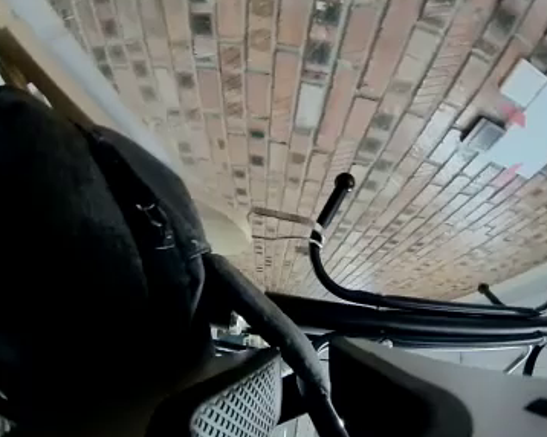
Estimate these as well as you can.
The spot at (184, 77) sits 0.479 m from the camera.
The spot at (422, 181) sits 0.573 m from the camera.
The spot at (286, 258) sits 1.308 m from the camera.
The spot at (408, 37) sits 0.305 m from the camera.
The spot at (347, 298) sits 0.185 m from the camera.
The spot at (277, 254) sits 1.287 m from the camera.
